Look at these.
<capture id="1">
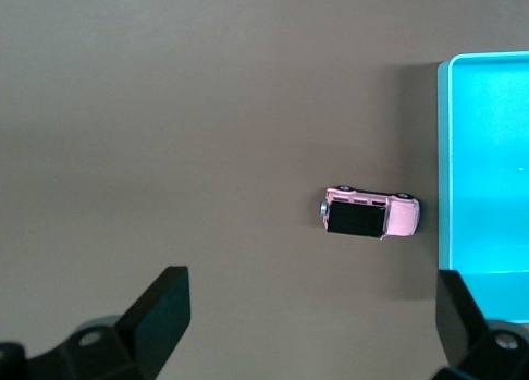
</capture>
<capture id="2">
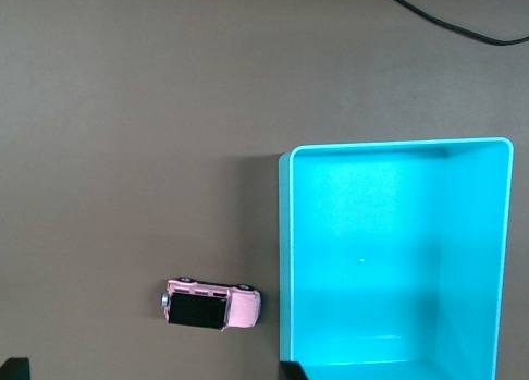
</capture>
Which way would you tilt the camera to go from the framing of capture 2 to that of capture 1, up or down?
Down.
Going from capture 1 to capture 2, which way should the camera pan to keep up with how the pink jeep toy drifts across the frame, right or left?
Left.
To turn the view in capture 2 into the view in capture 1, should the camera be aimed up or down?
Down.
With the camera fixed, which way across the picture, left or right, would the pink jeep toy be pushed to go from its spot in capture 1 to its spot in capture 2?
Left.
